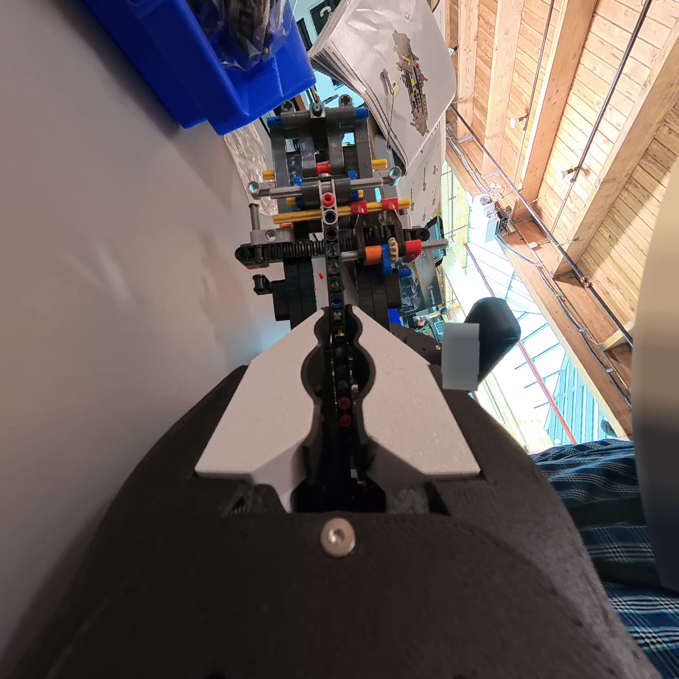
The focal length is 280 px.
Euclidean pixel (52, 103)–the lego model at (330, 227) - 12.5 cm.
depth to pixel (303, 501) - 13.9 cm.
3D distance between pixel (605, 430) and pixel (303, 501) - 529.4 cm.
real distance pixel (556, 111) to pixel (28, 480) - 513.4 cm.
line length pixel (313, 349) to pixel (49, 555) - 8.9 cm.
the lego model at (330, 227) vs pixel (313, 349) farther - The lego model at (330, 227).
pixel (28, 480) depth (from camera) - 7.5 cm.
